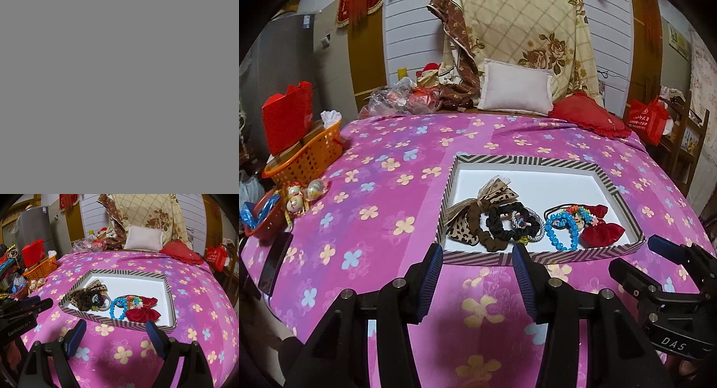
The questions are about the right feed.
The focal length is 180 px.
- How far back from the lens is the black scrunchie at (499, 222) in cm? Roughly is fine.
- The distance from the camera to the black scrunchie at (499, 222) is 26 cm.
- Please determine whether pixel (598, 288) is closer to the camera than the red frilled cushion at (587, 115). Write 1 for yes and 0 for no.
- 1
- Report the point-to-point distance between the leopard-print ribbon bow at (466, 231) and the shallow rectangular box at (541, 257). Give it in cm. Roughly is fine.
- The segment joining the leopard-print ribbon bow at (466, 231) and the shallow rectangular box at (541, 257) has a length of 11 cm.
- What distance separates the shallow rectangular box at (541, 257) from the camera in cm? Roughly is fine.
- In camera coordinates, the shallow rectangular box at (541, 257) has a depth of 21 cm.
- From the white pillow at (515, 87), how far is the red velvet bow at (602, 228) in cm? Roughly is fine.
- Taking depth into account, the white pillow at (515, 87) and the red velvet bow at (602, 228) are 89 cm apart.
- For the white pillow at (515, 87) and the red velvet bow at (602, 228), how much farther from the camera is the first in cm? Roughly is fine.
- The white pillow at (515, 87) is farther from the camera than the red velvet bow at (602, 228) by 60 cm.
- Estimate depth: the leopard-print ribbon bow at (466, 231). Give it in cm. Roughly is fine.
- Measured from the camera, the leopard-print ribbon bow at (466, 231) is 26 cm away.
- What's the camera depth reading for pixel (551, 246) in cm? Roughly is fine.
- Pixel (551, 246) has a depth from the camera of 25 cm.
